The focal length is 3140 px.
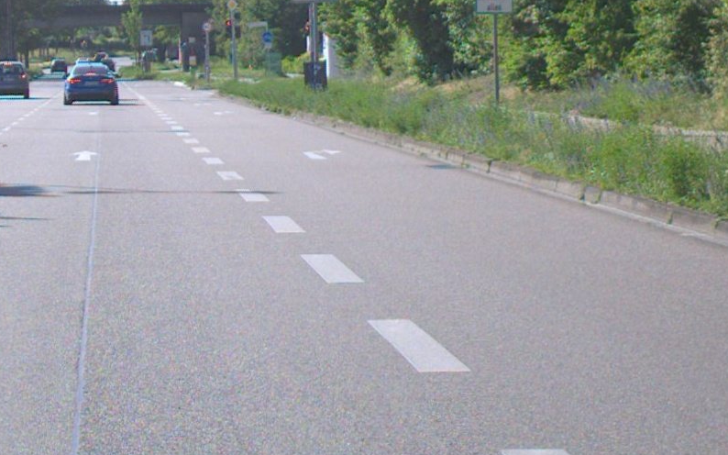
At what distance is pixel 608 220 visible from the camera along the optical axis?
29406 mm

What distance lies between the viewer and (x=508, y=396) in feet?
47.2

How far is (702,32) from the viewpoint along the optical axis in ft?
180

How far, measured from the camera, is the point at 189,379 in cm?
1512

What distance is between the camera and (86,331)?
700 inches

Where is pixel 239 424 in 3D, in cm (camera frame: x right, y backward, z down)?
(-52, -1334, 83)

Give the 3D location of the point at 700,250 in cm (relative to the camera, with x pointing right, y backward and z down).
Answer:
(262, -2477, 18)

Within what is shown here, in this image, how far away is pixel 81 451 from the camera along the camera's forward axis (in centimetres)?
1239

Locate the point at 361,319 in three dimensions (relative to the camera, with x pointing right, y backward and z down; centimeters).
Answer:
(-1, -1847, 54)

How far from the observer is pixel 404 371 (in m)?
15.4

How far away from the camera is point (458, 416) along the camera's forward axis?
13.5 metres

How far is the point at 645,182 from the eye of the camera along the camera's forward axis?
31791mm
